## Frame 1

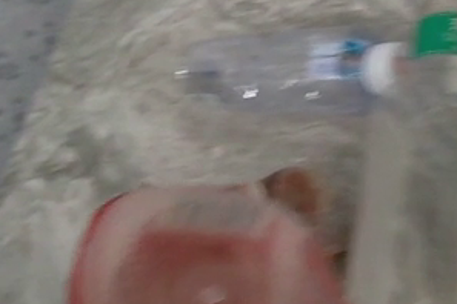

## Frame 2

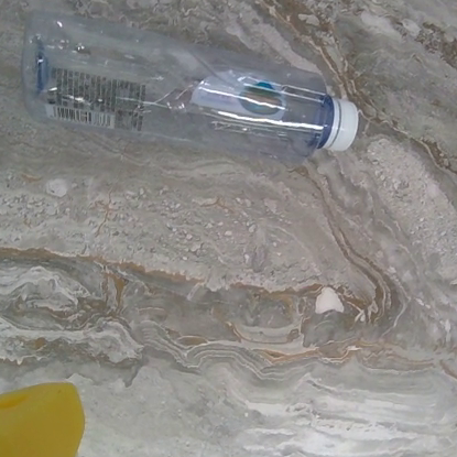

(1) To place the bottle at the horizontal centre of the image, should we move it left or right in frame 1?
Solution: left
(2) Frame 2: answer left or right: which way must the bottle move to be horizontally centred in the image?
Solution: right
